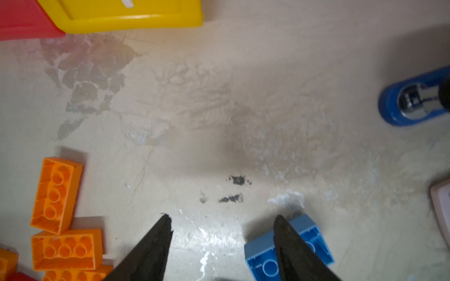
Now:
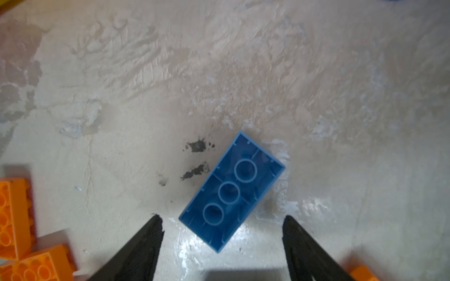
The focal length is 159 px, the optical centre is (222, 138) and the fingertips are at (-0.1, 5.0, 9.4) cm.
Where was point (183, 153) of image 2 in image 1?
[226, 182]
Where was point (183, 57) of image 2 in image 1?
[244, 113]
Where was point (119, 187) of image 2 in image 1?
[165, 194]
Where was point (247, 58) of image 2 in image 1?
[291, 129]
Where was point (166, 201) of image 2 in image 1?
[202, 215]
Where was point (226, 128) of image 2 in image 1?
[263, 173]
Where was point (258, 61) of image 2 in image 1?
[298, 134]
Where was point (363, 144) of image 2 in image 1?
[354, 212]
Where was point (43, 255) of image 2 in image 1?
[84, 235]
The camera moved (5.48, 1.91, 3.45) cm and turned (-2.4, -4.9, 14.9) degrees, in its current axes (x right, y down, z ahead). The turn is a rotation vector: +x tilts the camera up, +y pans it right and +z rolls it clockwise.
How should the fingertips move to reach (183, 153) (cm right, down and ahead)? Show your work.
In image 1: (226, 182)
Lens distortion: small
Without the rotation = (226, 182) rotated by (2.4, 4.9, -14.9) degrees = (250, 171)
Parallax in x = 250 - 183 = 67 px
Pixels from centre = 250 - 222 = 28 px
Depth = (focal length * move right - pixels from centre * move ahead) / parallax = (159 * 5.48 - 28 * 3.45) / 67 = (871.32 - 96.6) / 67 = 774.72 / 67 = 11.6 cm
Right of the camera = (x - centre x) * depth / focal length = (183 - 222) * 11.6 / 159 = -2.8 cm
Down from the camera = (y - centre y) * depth / focal length = (153 - 138) * 11.6 / 159 = 1.1 cm
Offset = (right, down, depth) - fingertips = (-2.8, 1.1, 11.6) - (-0.1, 5.0, 9.4) = (-2.7, -3.9, 2.2) cm
If I closed now, would that point be between the fingertips? no
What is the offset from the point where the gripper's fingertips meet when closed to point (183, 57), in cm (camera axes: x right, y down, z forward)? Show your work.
In image 1: (244, 113)
Lens distortion: small
Without the rotation = (244, 113) rotated by (2.4, 4.9, -14.9) degrees = (250, 99)
Parallax in x = 250 - 183 = 67 px
Pixels from centre = 250 - 222 = 28 px
Depth = (focal length * move right - pixels from centre * move ahead) / parallax = (159 * 5.48 - 28 * 3.45) / 67 = (871.32 - 96.6) / 67 = 774.72 / 67 = 11.6 cm
Right of the camera ~ -2.9 cm
Down from the camera ~ -5.5 cm
Offset = (right, down, depth) - fingertips = (-2.9, -5.5, 11.6) - (-0.1, 5.0, 9.4) = (-2.8, -10.5, 2.2) cm
If I closed now, would that point be between the fingertips? no
